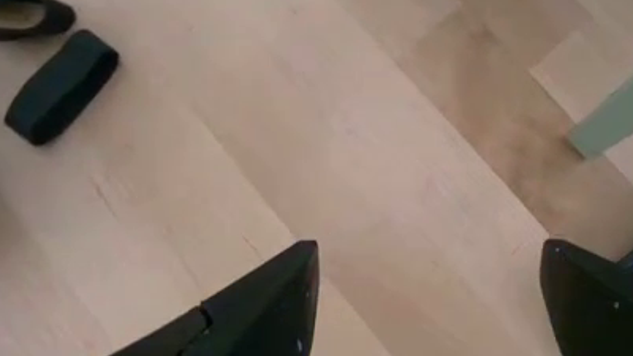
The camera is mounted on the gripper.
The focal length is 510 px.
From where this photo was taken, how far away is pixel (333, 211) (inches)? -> about 9.7 in
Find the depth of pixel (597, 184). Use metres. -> about 0.232 m
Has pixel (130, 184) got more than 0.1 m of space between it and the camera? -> yep
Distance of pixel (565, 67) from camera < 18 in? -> yep
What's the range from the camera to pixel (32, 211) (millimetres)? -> about 265 mm
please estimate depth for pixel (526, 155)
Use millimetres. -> about 239 mm
